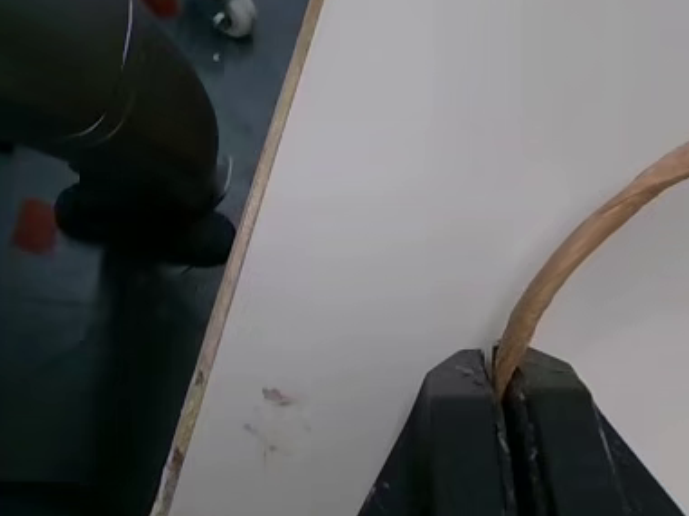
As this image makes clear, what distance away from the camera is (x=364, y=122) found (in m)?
0.11

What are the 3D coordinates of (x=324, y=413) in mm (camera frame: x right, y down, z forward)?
(-3, 22, 99)

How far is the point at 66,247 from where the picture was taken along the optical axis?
33.01 inches

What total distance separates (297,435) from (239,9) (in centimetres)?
82.7

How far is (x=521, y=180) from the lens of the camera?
110mm

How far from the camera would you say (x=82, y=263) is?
32.93 inches

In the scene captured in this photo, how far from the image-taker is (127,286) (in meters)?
0.83

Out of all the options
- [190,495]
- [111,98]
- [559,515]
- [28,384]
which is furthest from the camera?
[28,384]

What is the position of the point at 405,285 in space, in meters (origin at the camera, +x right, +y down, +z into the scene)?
(0.009, 0.004, 0.105)

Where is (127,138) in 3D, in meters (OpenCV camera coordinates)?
(-0.106, -0.058, 0.367)

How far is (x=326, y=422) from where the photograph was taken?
0.10 metres

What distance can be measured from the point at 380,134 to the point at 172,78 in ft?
0.97

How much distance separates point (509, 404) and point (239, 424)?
3.8 cm

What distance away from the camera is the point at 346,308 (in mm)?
103

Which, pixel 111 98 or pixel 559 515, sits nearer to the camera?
pixel 559 515

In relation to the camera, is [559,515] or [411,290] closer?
[559,515]

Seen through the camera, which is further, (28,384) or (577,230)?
(28,384)

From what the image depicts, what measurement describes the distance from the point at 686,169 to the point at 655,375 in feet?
0.10

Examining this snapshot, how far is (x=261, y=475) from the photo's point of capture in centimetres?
9.6

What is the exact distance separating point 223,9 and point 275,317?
2.725 feet

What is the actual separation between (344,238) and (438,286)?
0.02 meters

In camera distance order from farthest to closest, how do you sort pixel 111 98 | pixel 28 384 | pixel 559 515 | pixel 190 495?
pixel 28 384, pixel 111 98, pixel 190 495, pixel 559 515

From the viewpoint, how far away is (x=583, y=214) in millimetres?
106
